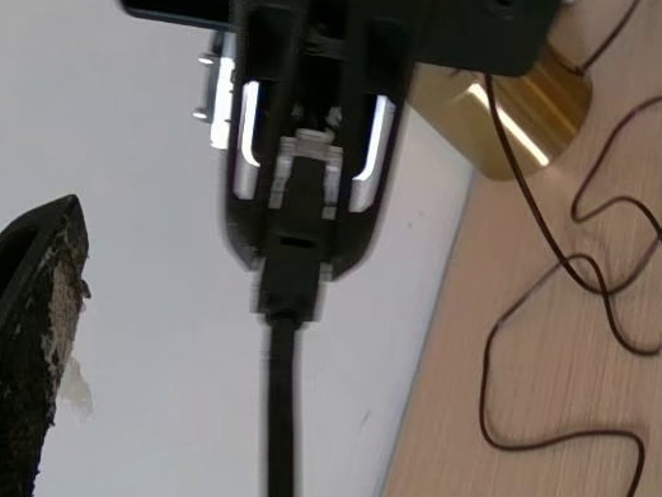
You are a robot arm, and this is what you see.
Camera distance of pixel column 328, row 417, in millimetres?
566 mm.
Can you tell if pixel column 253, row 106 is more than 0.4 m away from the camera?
Nope.
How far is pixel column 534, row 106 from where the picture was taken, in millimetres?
621 mm.
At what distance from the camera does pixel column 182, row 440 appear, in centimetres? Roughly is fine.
49 cm.
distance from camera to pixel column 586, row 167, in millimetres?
613 mm.
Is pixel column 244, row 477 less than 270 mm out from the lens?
Nope.
